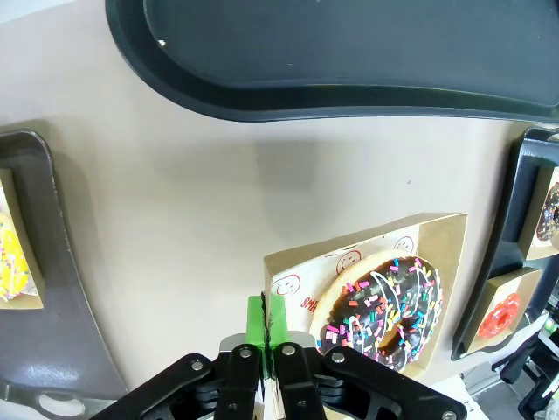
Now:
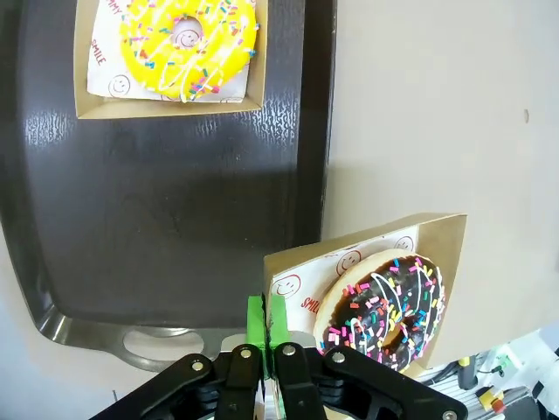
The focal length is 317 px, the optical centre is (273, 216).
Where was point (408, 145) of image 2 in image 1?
[180, 299]
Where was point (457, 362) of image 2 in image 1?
hidden
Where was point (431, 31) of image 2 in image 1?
[186, 195]
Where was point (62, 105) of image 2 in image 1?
out of view
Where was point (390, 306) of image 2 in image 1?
moved
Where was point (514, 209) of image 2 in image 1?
hidden
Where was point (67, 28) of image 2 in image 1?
out of view
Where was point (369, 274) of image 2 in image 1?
moved
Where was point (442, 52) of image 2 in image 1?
[203, 212]
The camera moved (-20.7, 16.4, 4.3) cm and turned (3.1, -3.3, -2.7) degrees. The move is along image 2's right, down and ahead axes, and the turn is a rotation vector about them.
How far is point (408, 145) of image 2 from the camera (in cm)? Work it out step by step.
Match in image 1: (180, 299)
Lens distortion: too large to triangulate
Depth ≈ 26.9 cm
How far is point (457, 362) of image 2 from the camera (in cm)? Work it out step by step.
Match in image 1: hidden, so can't triangulate
Depth ≈ 62.3 cm
